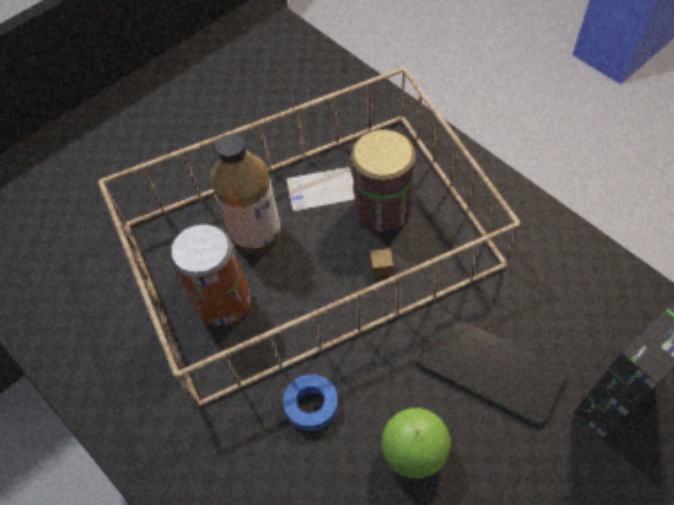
Find the depth of the box at [646, 362]. Give it in inches. Return JSON.
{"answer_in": 21.9}

Say how far the phone at [492, 369] is from the surface at [307, 29]. Give it in inches. Return JSON.
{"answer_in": 24.4}

Estimate how far from the lens the bottle at [245, 197] is. Give it in inches. Return JSON.
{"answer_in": 29.2}

depth of the phone at [492, 369]
Give it in inches. Return JSON.
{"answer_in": 28.5}

